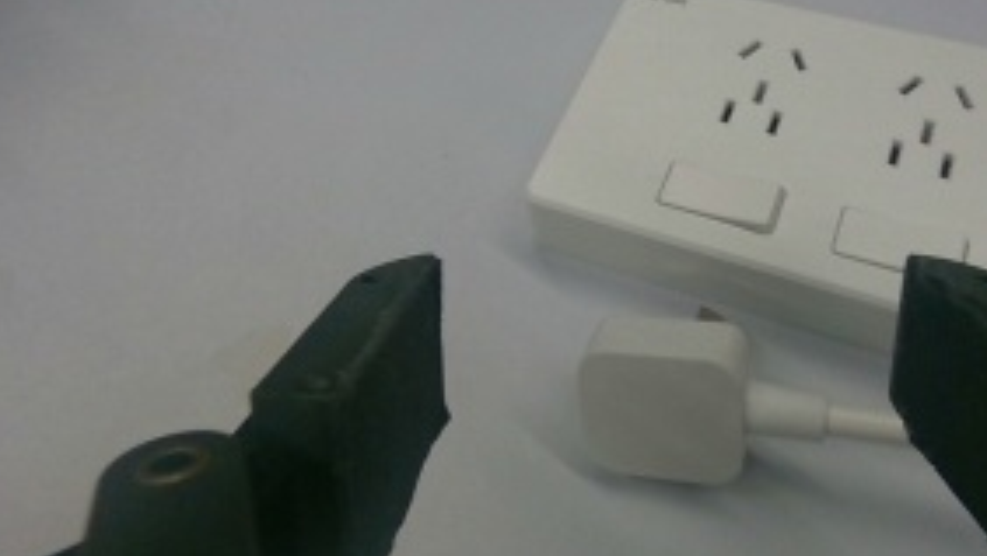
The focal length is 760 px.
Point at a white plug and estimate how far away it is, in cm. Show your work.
Position in the image: (677, 403)
Edges: (737, 472), (746, 340)
Span in the image = √((746 − 737)² + (472 − 340)²) = 132 px
Actual span ≈ 3.0 cm
Depth = focal length × actual span ÷ span in the image = 760 × 3.0 ÷ 132 = 17.3 cm
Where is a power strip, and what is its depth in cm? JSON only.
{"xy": [789, 148], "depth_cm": 19.8}
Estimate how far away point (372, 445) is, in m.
0.076
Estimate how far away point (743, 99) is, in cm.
20.7
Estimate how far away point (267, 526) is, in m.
0.071
